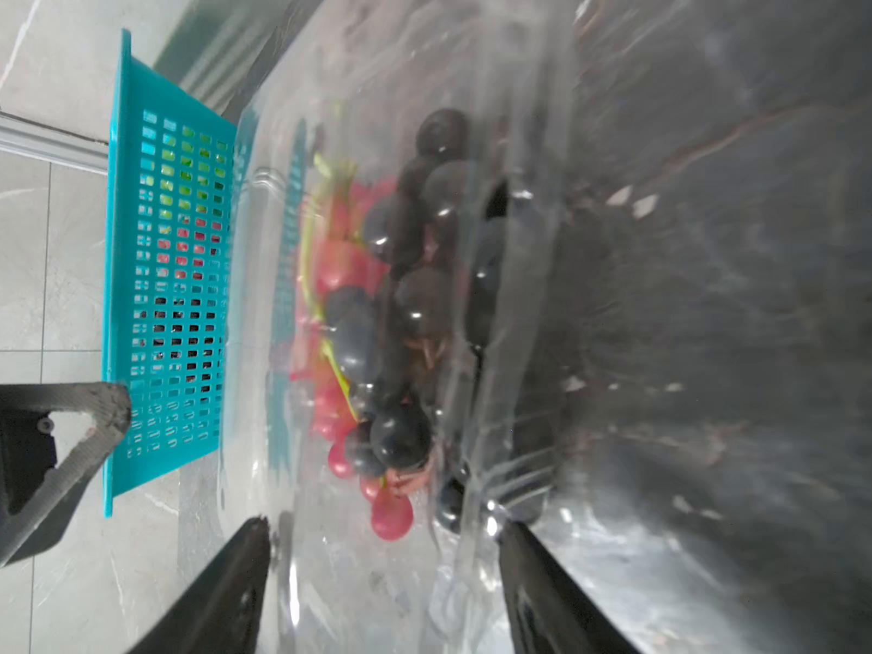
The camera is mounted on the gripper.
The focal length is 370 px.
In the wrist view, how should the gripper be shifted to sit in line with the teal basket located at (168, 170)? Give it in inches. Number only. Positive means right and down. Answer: [-6.9, -2.4]
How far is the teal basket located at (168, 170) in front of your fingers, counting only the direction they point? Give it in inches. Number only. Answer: 9.6
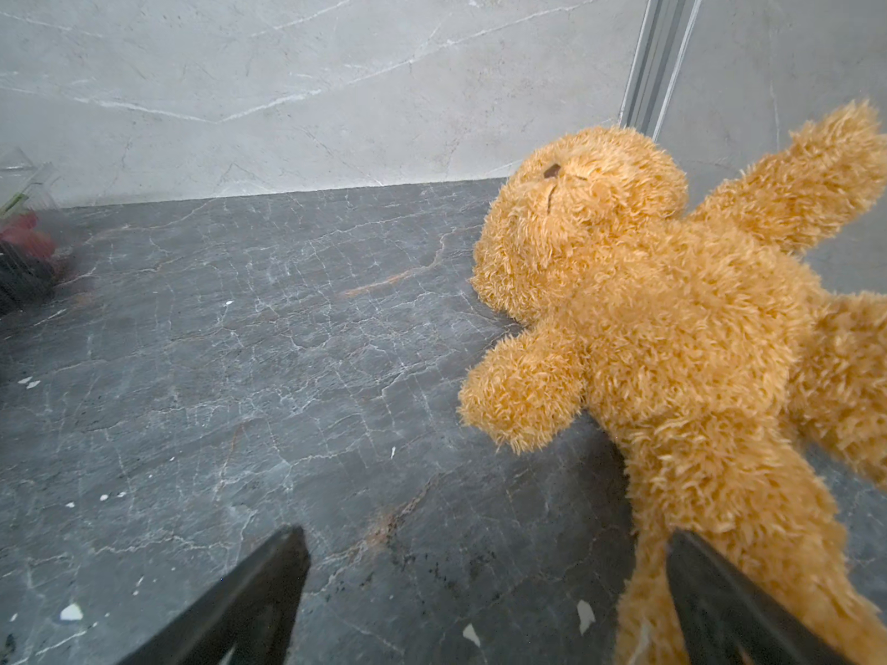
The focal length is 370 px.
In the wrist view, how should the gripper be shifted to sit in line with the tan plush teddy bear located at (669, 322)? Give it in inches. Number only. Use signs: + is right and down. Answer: [3.0, -0.8]
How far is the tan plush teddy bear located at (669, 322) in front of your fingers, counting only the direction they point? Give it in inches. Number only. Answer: 3.3
